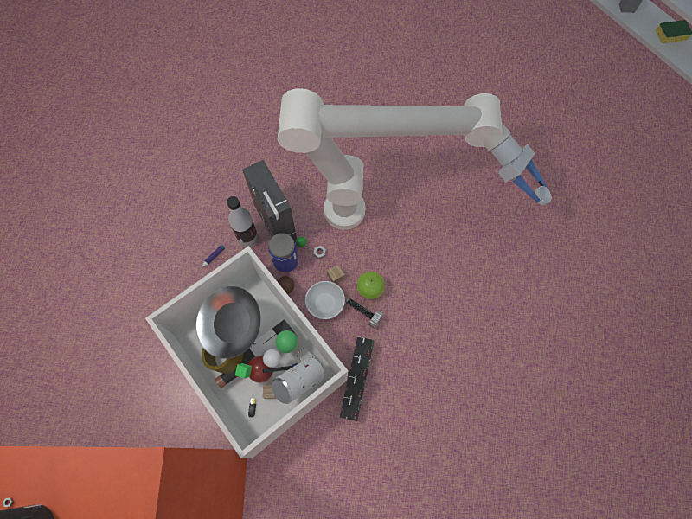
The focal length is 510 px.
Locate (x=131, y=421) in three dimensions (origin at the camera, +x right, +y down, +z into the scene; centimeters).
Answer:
(-54.6, 41.2, 128.6)

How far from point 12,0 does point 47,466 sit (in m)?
1.815

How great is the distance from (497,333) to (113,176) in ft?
3.999

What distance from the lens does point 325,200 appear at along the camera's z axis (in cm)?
148.2

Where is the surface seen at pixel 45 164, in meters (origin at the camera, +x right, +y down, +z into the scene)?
(-0.920, -0.290, 1.548)

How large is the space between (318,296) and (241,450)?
461 mm

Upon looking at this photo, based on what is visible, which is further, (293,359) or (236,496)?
(293,359)

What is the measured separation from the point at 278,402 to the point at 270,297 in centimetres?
28.3

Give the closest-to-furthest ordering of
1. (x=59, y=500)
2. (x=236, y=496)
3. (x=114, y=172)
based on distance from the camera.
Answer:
1. (x=59, y=500)
2. (x=236, y=496)
3. (x=114, y=172)

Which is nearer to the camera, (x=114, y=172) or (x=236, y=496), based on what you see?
(x=236, y=496)

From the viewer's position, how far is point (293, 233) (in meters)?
1.418

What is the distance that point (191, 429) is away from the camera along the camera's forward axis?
4.204 ft

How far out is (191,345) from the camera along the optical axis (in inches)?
53.31

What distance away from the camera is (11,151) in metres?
1.563

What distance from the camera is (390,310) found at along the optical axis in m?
1.400

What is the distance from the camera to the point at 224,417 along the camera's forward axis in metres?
1.197

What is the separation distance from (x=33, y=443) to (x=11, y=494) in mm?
740

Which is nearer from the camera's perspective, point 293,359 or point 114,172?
point 293,359

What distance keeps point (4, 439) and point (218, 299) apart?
63.7 cm

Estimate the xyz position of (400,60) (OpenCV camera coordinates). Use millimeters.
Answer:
(183, -674, 1711)

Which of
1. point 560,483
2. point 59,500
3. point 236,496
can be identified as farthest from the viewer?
point 560,483

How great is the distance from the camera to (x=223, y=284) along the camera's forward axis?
133.0 cm

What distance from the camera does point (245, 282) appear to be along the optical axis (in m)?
1.419
